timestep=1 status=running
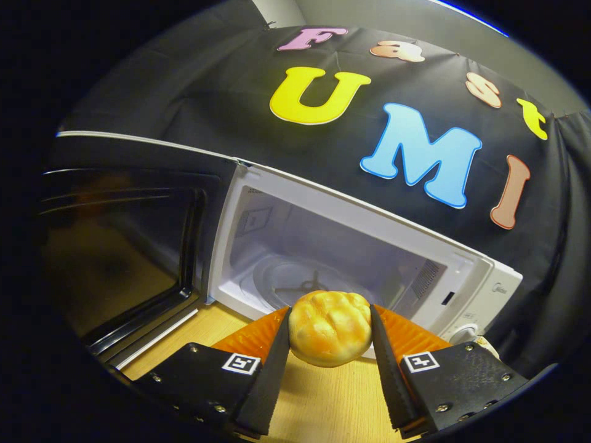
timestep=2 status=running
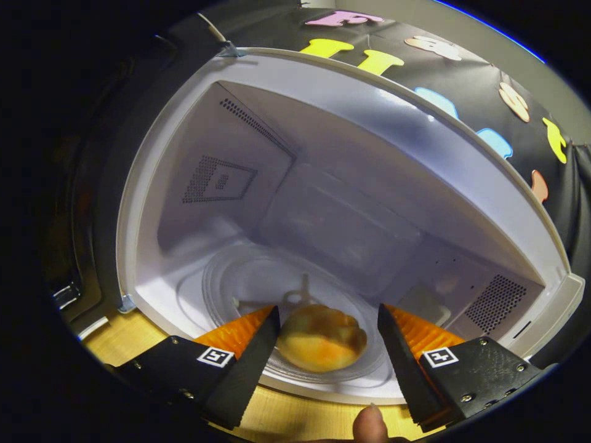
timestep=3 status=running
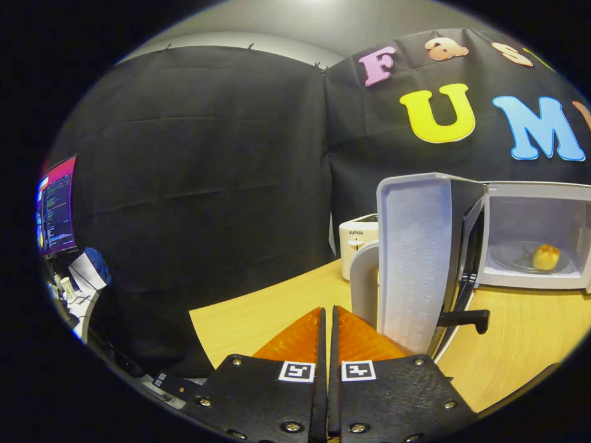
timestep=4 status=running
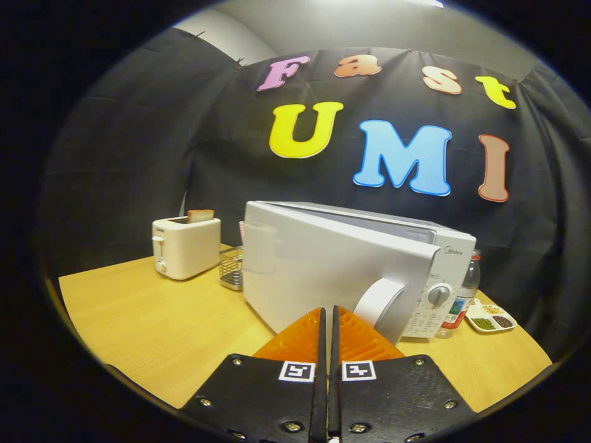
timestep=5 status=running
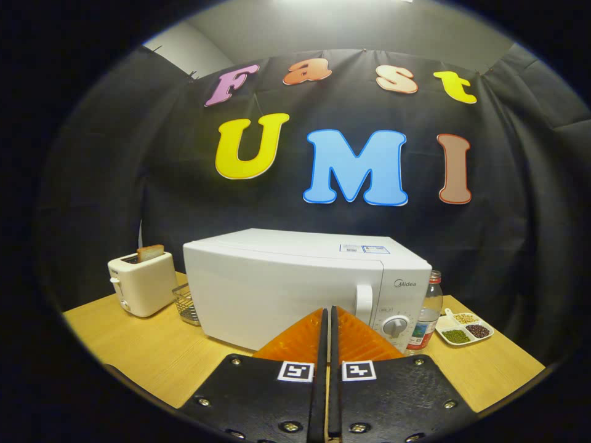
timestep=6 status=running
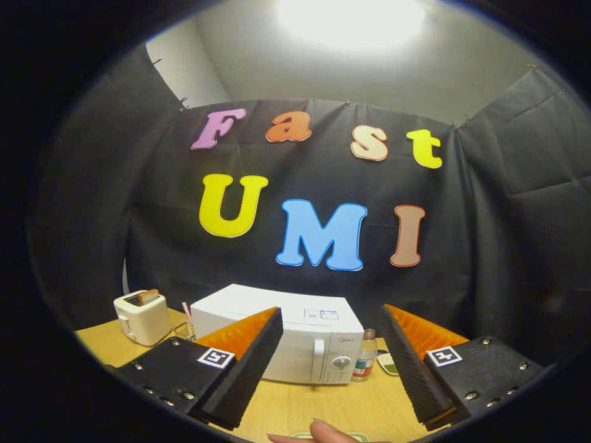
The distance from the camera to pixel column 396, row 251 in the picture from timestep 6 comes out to 69.4 centimetres.
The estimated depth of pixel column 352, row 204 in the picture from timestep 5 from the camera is 58.6 centimetres.
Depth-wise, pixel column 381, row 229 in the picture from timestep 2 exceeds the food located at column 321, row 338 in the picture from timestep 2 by 18.9 centimetres.
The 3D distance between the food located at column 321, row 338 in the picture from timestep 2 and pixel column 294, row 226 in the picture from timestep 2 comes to 23.7 centimetres.
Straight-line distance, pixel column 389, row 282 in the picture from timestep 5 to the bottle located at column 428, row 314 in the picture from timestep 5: 12.3 centimetres.
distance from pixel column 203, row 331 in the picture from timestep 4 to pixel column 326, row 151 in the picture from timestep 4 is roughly 68.4 centimetres
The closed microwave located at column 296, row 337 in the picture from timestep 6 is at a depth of 33.0 centimetres.
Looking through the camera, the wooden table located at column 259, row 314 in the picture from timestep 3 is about 30.4 centimetres away.
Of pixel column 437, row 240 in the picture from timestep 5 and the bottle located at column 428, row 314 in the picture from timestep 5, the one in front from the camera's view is the bottle located at column 428, row 314 in the picture from timestep 5.
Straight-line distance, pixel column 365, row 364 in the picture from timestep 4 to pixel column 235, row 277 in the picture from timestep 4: 43.1 centimetres.
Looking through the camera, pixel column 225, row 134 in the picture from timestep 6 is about 88.2 centimetres away.
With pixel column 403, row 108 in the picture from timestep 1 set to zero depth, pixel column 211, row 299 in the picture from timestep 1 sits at -17.0 centimetres.
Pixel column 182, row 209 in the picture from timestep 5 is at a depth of 73.0 centimetres.
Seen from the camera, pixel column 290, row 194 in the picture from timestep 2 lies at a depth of 32.0 centimetres.
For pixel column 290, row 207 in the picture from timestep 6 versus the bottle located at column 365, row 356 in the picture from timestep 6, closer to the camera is the bottle located at column 365, row 356 in the picture from timestep 6.
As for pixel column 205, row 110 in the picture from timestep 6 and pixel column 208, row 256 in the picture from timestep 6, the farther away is pixel column 205, row 110 in the picture from timestep 6.
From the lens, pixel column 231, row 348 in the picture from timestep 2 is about 8.2 centimetres away.
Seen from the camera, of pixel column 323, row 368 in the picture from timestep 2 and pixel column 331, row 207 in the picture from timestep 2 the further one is pixel column 331, row 207 in the picture from timestep 2.
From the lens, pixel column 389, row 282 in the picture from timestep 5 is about 22.1 centimetres away.
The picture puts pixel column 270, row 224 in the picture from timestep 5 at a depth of 65.6 centimetres.
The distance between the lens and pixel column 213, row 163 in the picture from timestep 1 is 18.0 centimetres.
